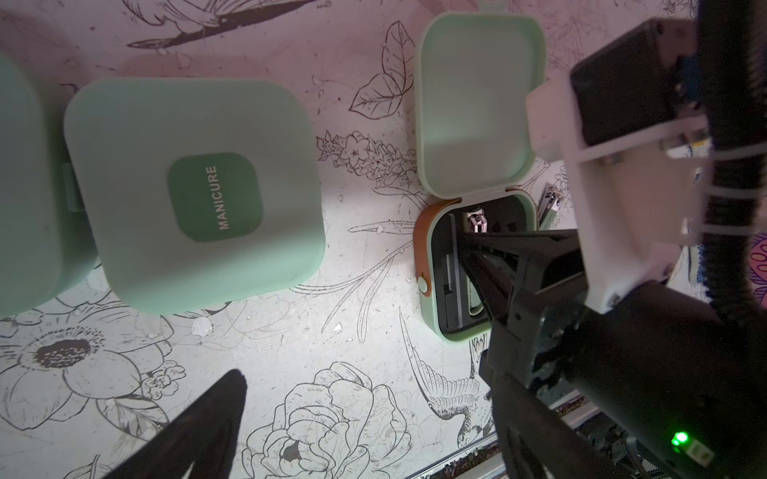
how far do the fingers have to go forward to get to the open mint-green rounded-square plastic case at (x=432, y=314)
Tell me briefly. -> Roughly 10.1 cm.
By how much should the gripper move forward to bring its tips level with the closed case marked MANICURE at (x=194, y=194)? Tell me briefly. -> Approx. 6.6 cm.
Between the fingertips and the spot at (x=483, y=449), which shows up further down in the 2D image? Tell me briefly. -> In the 2D image, the spot at (x=483, y=449) appears further down.
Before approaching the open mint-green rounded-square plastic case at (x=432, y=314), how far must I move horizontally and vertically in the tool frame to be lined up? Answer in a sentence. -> Move the gripper 4.9 cm to the right and 6.1 cm down.
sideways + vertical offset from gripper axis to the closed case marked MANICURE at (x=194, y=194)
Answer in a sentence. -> It's 8.8 cm to the left and 4.4 cm up in the gripper's frame.
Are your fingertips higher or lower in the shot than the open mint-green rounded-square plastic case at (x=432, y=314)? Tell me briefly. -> The fingertips are lower in the shot.
